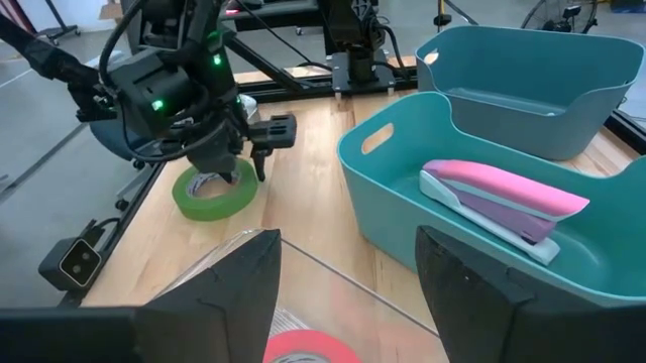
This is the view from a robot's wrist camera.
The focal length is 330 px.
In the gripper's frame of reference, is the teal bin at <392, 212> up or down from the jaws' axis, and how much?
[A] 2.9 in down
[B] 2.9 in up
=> [A]
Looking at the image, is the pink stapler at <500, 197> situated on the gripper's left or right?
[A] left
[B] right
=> [B]
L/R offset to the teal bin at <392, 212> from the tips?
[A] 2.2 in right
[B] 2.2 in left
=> [A]
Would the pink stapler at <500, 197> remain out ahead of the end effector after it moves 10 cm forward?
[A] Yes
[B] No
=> [A]
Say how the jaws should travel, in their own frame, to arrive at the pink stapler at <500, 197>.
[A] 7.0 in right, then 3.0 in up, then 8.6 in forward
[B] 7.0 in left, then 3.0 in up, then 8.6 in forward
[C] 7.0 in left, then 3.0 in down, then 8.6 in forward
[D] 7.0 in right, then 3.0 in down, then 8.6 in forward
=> [D]
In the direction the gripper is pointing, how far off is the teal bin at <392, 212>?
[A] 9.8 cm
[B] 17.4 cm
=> [B]
